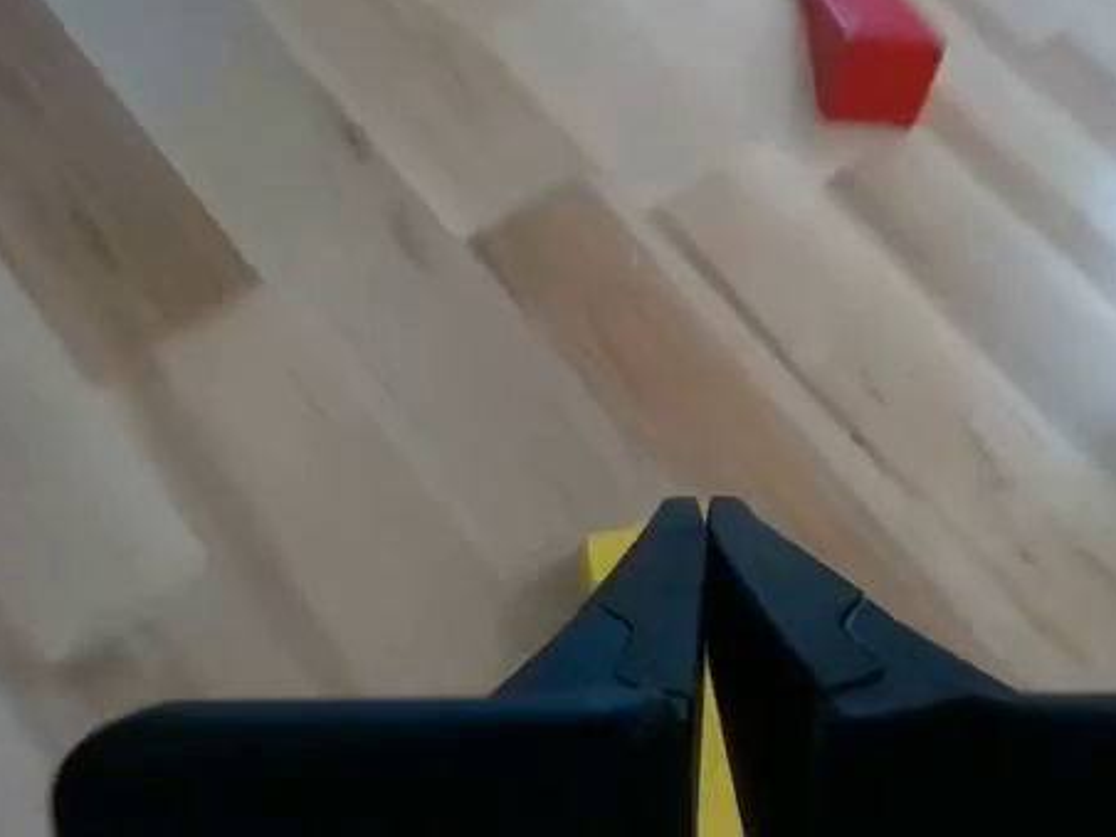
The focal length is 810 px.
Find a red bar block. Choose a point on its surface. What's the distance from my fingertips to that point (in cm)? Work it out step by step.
Where the fingertips would meet: at (710, 531), depth ≈ 10.9 cm
Red bar block: at (877, 48), depth ≈ 22.1 cm
Forward = object depth − fingertip depth = 22.1 − 10.9 = 11.2 cm
Right of the fingertips ≈ 5.7 cm
Down from the fingertips ≈ -11.4 cm
Distance = √(forward² + right² + down²) = √(11.2² + 5.7² + (-11.4)²) = 17.0 cm
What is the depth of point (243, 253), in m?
0.195
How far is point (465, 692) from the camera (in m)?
0.169
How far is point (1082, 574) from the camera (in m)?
0.197
